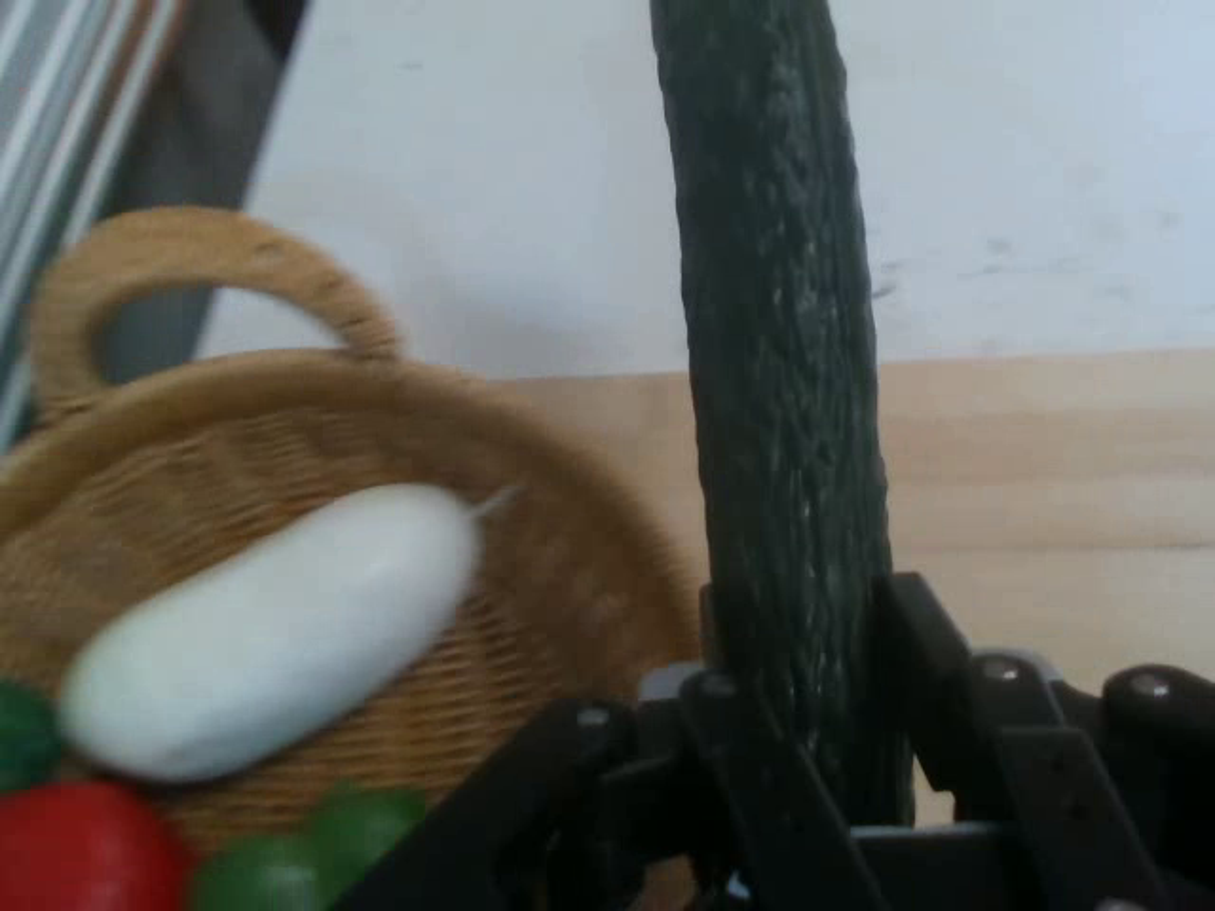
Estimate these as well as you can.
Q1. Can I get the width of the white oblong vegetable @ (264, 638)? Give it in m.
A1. About 0.056 m.

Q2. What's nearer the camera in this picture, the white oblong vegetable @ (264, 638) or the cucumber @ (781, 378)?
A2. The cucumber.

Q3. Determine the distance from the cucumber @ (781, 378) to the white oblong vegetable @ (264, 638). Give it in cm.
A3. About 20.6 cm.

